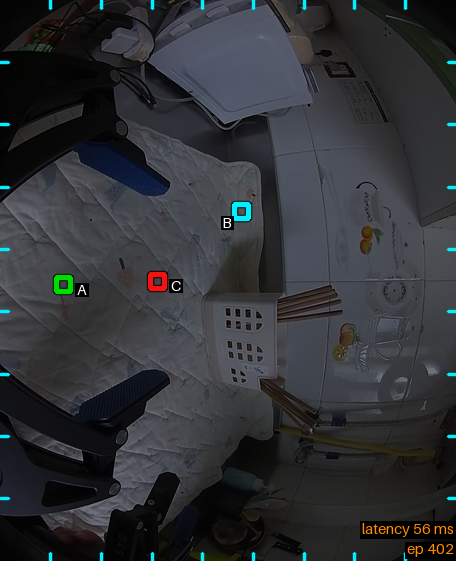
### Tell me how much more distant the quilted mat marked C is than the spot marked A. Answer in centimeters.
12.4 centimetres

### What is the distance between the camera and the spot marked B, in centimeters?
50.1 centimetres

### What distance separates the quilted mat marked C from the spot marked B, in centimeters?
29.4 centimetres

